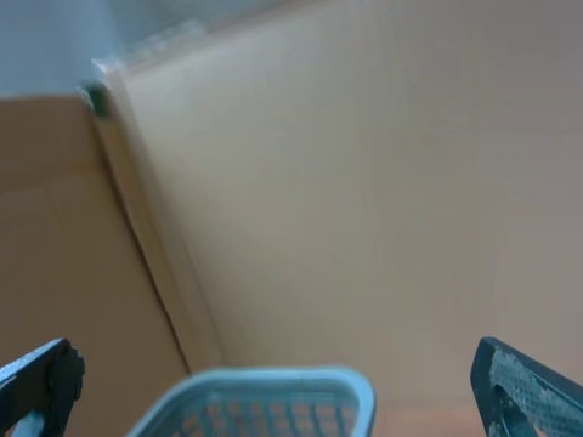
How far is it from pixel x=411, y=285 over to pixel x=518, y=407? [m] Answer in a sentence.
The distance of pixel x=411, y=285 from pixel x=518, y=407 is about 0.676 m.
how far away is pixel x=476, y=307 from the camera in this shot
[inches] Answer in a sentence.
Along the camera's viewing axis, pixel x=476, y=307 is 27.7 in out.
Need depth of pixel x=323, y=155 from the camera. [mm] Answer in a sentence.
The distance from the camera to pixel x=323, y=155 is 712 mm.
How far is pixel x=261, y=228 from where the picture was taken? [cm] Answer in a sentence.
The camera sees pixel x=261, y=228 at a depth of 79.5 cm.
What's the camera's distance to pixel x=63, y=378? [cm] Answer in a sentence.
Pixel x=63, y=378 sits 8.7 cm from the camera.
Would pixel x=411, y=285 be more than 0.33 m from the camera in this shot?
yes
